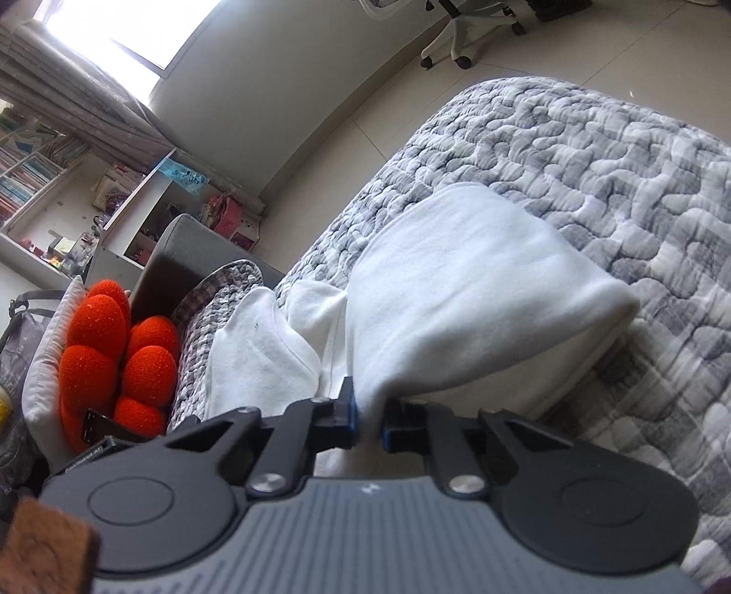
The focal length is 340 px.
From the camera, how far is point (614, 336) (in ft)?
0.298

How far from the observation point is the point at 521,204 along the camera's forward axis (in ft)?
0.564

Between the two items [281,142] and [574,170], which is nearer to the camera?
[574,170]

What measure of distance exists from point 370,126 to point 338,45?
62.6 cm

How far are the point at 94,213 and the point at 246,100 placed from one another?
110.9 cm

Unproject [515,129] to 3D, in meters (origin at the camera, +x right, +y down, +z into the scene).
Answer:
(0.103, -0.121, 0.199)

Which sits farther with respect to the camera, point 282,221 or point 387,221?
point 282,221

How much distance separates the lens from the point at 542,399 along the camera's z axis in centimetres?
9.8

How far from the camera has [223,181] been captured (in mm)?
1807

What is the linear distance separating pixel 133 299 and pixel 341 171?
1120mm

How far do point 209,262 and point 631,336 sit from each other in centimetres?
73.3

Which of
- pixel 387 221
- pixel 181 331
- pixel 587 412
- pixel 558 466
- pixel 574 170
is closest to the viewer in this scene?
pixel 558 466

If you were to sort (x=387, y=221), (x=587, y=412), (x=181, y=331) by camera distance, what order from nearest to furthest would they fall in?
1. (x=587, y=412)
2. (x=387, y=221)
3. (x=181, y=331)

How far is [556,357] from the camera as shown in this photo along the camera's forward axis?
9.2 cm

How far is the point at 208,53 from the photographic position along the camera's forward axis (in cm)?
138.0

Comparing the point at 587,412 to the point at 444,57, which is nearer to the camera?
the point at 587,412

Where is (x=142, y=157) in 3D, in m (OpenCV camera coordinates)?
(-1.328, -0.856, 1.546)

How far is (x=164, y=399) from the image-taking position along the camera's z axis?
506 millimetres

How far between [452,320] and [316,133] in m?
2.059

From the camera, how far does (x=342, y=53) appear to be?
5.137 ft

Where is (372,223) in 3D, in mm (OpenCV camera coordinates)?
(4, -64, 267)

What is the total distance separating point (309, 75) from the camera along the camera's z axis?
1.618 meters

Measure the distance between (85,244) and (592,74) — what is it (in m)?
2.085
